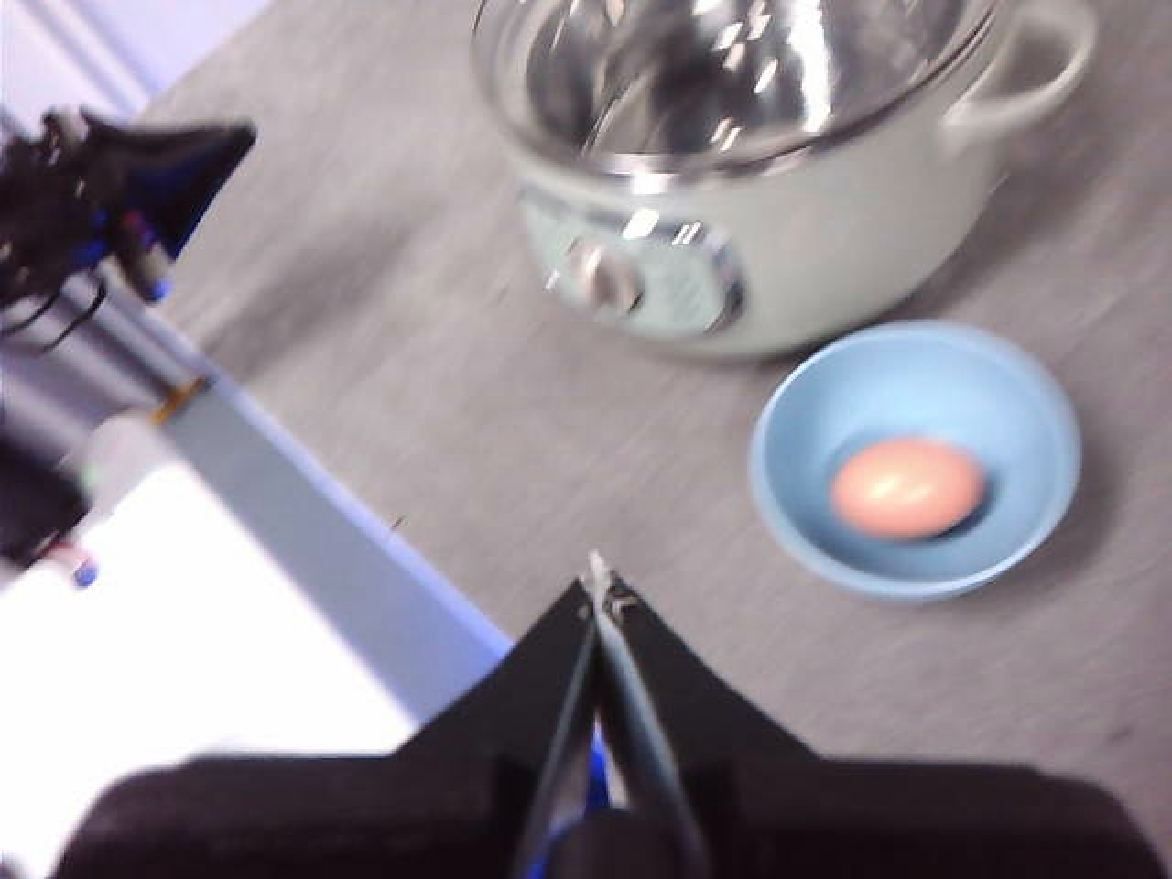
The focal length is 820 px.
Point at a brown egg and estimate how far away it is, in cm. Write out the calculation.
Pixel: (907, 488)
Edge pixels: (907, 436), (907, 541)
Apparent span = 541 − 436 = 105 px
Actual span ≈ 4.5 cm
Depth = focal length × actual span / apparent span = 820 × 4.5 / 105 = 35.1 cm
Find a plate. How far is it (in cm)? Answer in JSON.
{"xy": [806, 515], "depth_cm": 36.7}
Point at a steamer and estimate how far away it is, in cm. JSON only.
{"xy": [788, 240], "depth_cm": 34.7}
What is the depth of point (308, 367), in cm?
53.5
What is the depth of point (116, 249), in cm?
44.7
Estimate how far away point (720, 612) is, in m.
0.378
